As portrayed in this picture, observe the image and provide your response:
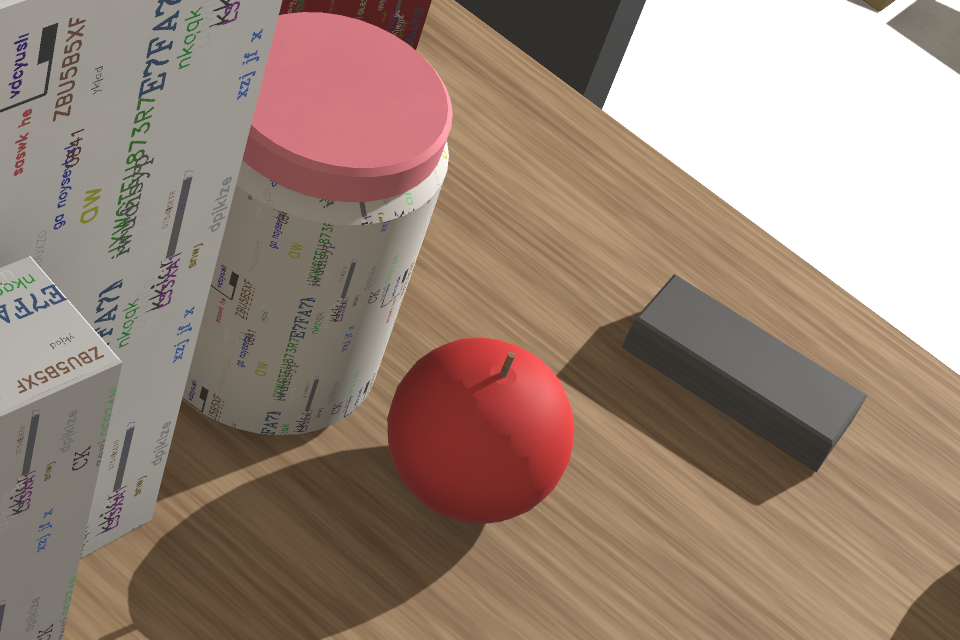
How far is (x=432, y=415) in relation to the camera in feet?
2.37

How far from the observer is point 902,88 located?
2313mm

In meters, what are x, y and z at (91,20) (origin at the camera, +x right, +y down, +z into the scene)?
(-0.092, -0.071, 0.513)

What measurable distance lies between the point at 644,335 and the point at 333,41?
0.618 feet

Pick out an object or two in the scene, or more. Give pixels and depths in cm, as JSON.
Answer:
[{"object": "jar", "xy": [320, 226], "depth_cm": 68.1}]

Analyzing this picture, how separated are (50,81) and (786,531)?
0.38m

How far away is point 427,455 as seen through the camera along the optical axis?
0.72 m

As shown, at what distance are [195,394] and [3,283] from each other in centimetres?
20.9

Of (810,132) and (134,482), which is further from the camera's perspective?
(810,132)

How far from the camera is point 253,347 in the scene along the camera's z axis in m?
0.72

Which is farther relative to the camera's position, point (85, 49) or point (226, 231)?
point (226, 231)

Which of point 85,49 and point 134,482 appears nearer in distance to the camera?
point 85,49

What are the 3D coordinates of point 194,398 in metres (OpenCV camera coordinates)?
(-0.099, 0.027, 0.751)

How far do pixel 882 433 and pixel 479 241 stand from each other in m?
0.17

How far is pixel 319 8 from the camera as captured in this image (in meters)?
0.86

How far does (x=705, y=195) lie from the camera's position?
912mm

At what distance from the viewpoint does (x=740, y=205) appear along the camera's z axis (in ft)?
6.93

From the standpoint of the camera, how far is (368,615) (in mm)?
722
